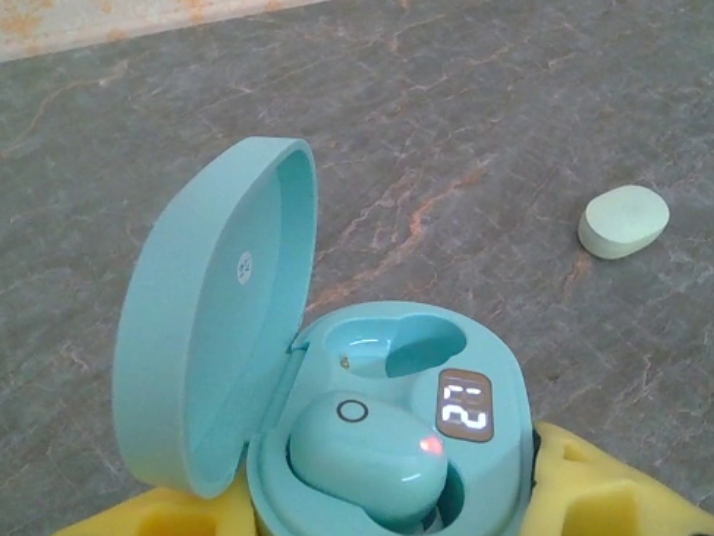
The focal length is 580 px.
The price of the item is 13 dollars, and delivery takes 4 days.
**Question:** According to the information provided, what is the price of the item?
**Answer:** The price of the item is 13 dollars.

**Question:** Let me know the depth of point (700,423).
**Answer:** 314 mm

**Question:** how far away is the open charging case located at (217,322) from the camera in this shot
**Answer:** 85 mm

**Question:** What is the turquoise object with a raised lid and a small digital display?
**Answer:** An earbud charging case

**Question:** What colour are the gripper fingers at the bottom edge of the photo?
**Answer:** Yellow

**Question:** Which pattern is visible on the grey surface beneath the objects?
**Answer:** Marbled

